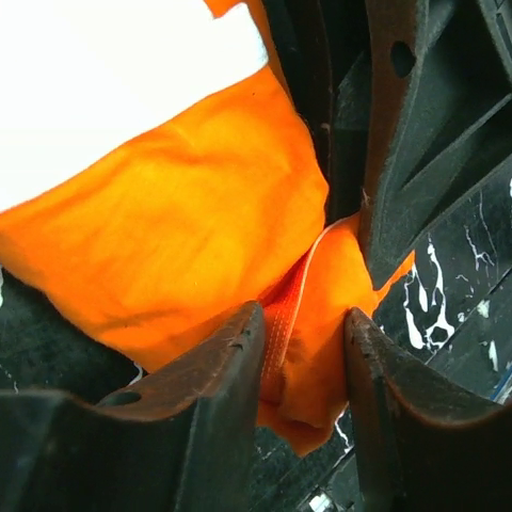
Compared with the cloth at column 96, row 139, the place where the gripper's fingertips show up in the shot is lower.
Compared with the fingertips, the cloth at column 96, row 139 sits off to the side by 2 in left.
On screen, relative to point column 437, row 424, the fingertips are higher.
